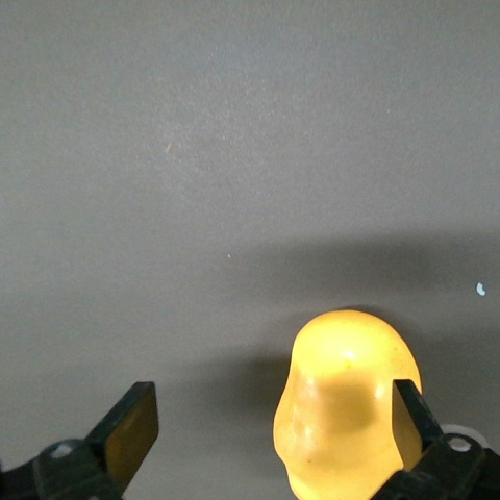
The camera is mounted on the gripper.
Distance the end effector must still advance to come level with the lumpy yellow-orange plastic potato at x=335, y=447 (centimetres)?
around 0.6 cm
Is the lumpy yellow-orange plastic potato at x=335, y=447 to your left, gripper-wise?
no
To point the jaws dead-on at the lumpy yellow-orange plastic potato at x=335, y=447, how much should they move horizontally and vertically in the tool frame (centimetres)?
2.5 cm right, 2.1 cm down
